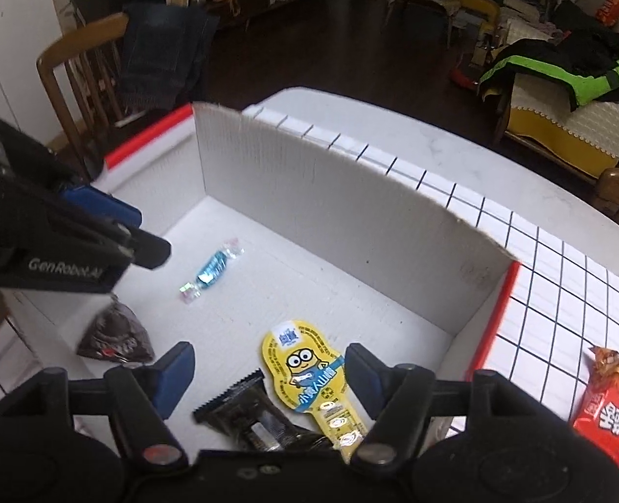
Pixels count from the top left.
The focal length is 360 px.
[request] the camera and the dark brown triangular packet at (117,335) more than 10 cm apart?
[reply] Yes.
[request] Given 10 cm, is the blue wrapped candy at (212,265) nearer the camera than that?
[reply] No.
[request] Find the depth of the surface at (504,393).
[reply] Seen from the camera, the surface at (504,393) lies at a depth of 7.8 cm.
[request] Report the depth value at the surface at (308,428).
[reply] The range from the camera to the surface at (308,428) is 23.0 cm.
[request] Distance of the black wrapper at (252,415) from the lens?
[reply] From the viewpoint of this photo, the black wrapper at (252,415) is 20.8 cm away.
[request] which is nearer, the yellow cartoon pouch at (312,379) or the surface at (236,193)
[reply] When the yellow cartoon pouch at (312,379) and the surface at (236,193) are compared by distance to the camera, the closer is the yellow cartoon pouch at (312,379).
